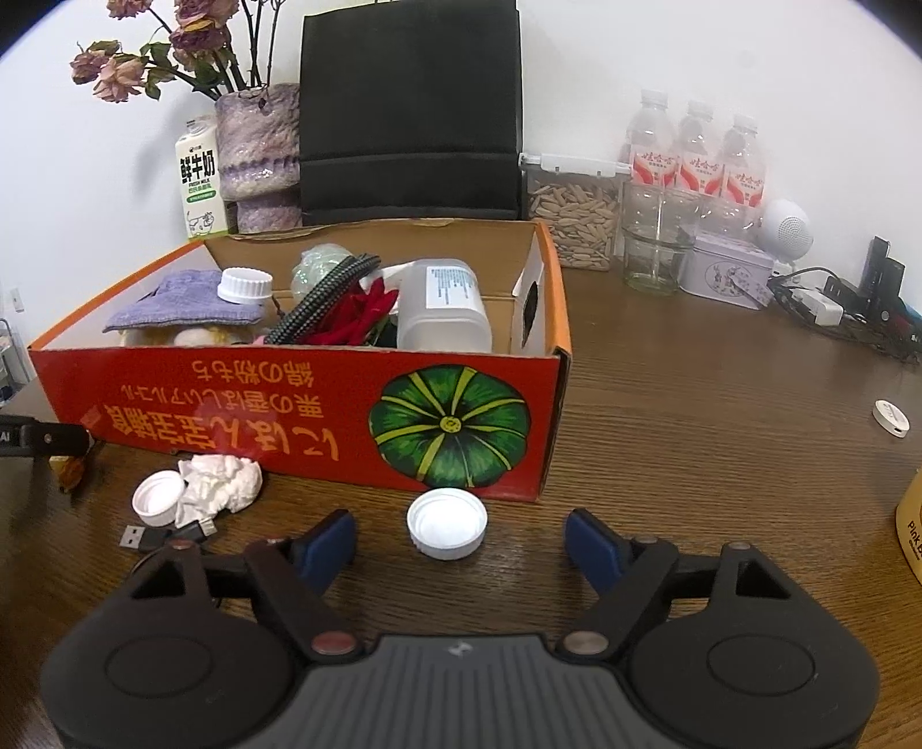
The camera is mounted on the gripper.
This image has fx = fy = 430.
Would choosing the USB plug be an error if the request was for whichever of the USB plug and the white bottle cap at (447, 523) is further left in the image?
no
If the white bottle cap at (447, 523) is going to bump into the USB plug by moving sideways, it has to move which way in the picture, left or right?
left
